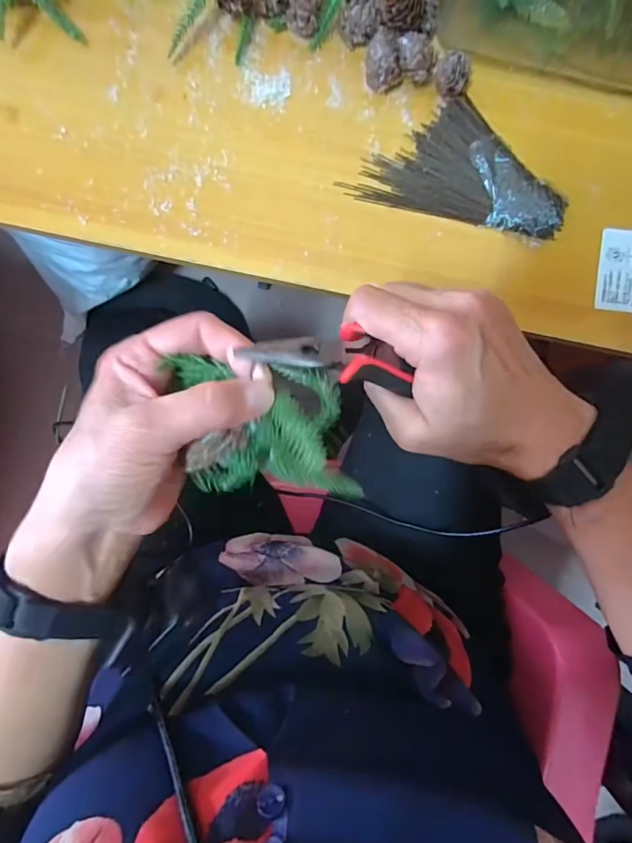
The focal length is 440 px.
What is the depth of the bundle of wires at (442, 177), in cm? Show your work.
Edge pixels: (342, 185), (556, 233)
True span ≈ 15.6 cm
Apparent span = √((556 − 342)² + (233 − 185)²) = 219 px
Depth = focal length × true span ÷ apparent span = 440 × 15.6 ÷ 219 = 31.3 cm
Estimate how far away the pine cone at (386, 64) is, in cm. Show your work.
Edge pixels: (379, 27), (386, 92)
True span ≈ 4.6 cm
Apparent span = √((386 − 379)² + (92 − 27)²) = 65 px
Depth = focal length × true span ÷ apparent span = 440 × 4.6 ÷ 65 = 31.1 cm
